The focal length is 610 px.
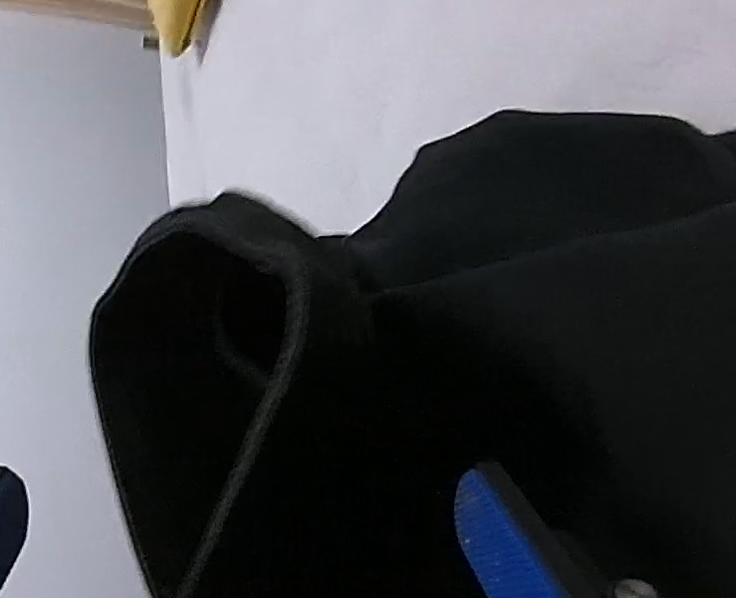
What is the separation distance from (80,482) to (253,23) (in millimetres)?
893

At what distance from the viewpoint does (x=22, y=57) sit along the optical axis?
1.546 metres

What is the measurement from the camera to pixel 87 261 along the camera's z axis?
1279 millimetres

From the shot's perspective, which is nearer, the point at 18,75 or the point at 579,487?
the point at 579,487

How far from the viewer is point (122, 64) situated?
1743 mm

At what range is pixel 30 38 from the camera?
160.8cm

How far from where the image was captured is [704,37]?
0.528 ft

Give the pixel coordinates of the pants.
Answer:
(688,368)

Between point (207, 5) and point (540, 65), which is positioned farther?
point (207, 5)

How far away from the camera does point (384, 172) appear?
314 mm

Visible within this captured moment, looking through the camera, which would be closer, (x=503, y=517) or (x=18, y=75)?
(x=503, y=517)

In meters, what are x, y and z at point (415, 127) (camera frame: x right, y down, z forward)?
(0.025, -0.083, 0.294)

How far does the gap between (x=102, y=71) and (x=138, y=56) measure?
0.176m

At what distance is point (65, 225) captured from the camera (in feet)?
4.256

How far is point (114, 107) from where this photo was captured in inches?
63.44

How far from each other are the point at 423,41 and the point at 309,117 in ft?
0.404

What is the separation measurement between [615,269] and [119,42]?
206.8 centimetres

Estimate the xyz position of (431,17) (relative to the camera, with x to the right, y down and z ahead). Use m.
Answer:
(0.037, -0.140, 0.287)
